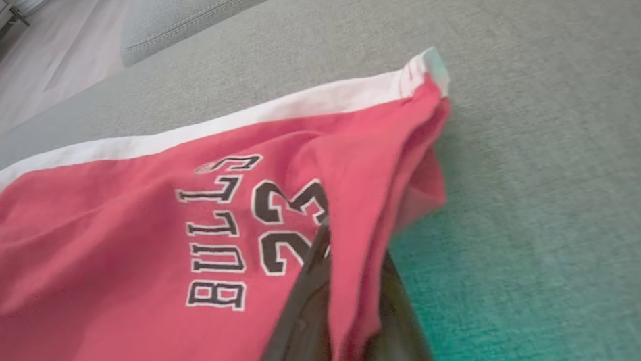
Which has the lower depth value, the spot at pixel (x=148, y=142) or the red cloth near (x=114, y=250)? Answer in JSON.
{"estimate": "red cloth near (x=114, y=250)"}
What is the true 3D distance from the red cloth near (x=114, y=250) to the spot at pixel (x=308, y=44) in centimetres? Answer in JSON.
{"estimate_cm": 16.1}
What depth does the camera see the spot at pixel (x=11, y=94) at in centimetres? Answer in JSON.
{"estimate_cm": 171.2}
Please tell me the depth of the spot at pixel (x=427, y=253) as seen from the camera. I need it in centimetres. Answer in JSON.
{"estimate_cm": 11.7}
